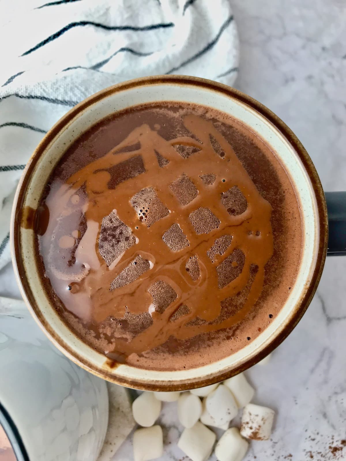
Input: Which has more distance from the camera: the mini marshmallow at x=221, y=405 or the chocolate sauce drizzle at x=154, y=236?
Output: the mini marshmallow
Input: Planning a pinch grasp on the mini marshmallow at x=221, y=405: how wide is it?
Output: 1.1 centimetres
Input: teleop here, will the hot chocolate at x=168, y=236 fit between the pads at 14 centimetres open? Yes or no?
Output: yes
